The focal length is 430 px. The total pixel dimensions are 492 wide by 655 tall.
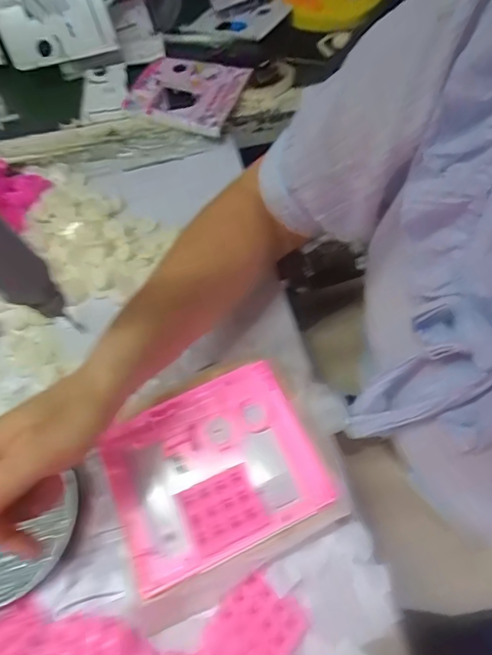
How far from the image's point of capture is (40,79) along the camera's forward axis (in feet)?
2.066

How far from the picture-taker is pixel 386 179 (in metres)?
0.283

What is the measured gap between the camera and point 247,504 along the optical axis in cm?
35.0

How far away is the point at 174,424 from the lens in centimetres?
37.9

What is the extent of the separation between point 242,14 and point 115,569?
0.760 m

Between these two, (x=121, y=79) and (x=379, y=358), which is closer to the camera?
(x=379, y=358)

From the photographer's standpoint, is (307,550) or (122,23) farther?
(122,23)

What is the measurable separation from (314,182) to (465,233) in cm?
11.5

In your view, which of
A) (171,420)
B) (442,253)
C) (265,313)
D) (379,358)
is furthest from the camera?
(265,313)

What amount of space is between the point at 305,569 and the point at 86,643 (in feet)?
0.568

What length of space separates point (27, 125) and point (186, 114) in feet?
0.727

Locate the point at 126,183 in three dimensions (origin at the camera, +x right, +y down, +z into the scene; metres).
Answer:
(-0.151, -0.182, 0.547)

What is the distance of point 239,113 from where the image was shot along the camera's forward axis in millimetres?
575

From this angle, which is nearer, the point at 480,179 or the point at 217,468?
the point at 480,179

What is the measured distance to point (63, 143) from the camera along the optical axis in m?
0.554

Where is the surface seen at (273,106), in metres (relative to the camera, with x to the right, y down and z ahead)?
(0.037, -0.296, 0.579)

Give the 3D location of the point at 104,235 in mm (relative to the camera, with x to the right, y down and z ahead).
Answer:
(-161, -105, 492)

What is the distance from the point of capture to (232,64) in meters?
0.600

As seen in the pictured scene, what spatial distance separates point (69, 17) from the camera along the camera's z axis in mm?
590

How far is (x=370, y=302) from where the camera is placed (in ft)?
1.196

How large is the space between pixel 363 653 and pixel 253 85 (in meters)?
0.634

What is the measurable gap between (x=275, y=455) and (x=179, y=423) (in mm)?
87

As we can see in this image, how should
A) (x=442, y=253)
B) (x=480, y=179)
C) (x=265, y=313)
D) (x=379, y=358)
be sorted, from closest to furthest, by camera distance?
1. (x=480, y=179)
2. (x=442, y=253)
3. (x=379, y=358)
4. (x=265, y=313)
